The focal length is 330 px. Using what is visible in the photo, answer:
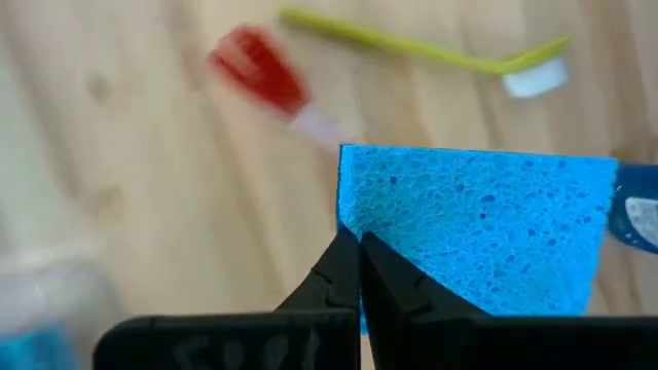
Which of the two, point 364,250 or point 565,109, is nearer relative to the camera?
point 364,250

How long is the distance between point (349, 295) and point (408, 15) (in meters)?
0.246

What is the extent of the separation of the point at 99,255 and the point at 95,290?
2.8 cm

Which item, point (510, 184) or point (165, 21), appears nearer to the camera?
point (510, 184)

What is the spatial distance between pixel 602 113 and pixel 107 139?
1.275ft

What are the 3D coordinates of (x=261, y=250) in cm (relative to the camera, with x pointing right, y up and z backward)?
(-5.4, -4.9, -25.8)

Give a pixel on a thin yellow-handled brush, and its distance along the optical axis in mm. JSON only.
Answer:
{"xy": [411, 46], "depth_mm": 239}

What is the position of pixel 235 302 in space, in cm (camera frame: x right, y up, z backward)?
(-7.5, -9.1, -26.0)

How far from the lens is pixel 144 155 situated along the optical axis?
9.72 inches

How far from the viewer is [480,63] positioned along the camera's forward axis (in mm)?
236

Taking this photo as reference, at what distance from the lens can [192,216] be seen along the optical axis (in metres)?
0.253

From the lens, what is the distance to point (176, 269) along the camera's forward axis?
0.837 feet

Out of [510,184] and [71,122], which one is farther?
[71,122]

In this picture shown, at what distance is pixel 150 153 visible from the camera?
0.247 metres

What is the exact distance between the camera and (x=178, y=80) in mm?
244

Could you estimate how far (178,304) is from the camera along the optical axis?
0.845 feet

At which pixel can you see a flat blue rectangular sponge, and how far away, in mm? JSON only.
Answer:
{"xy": [483, 231], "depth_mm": 111}

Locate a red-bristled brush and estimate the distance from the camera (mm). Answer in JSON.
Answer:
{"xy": [259, 70], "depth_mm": 198}

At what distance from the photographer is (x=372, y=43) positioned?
0.242 m
